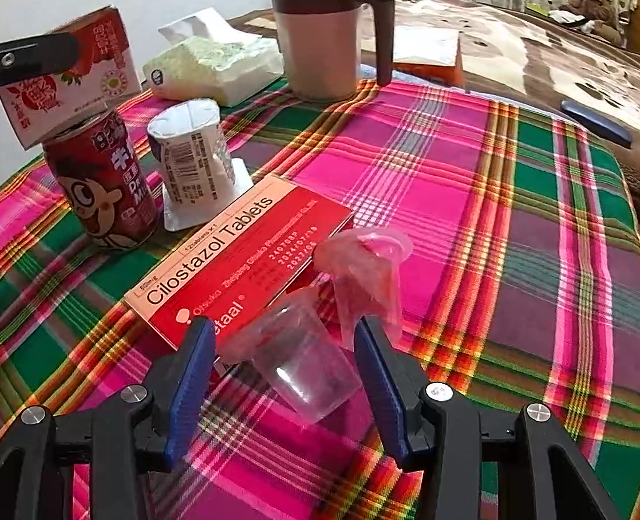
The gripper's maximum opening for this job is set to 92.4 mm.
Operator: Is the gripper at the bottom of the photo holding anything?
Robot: No, its jaws are open and nothing is gripped between them.
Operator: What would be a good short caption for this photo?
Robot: A robot gripper reaches over a table with a colourful checked cloth, a tablet box, clear plastic cups and a drink can.
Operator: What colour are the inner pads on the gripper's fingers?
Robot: Dark blue
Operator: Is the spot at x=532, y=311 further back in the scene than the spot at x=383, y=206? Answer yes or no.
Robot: no
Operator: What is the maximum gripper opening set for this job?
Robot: The maximum gripper opening is set to 92.4 mm.
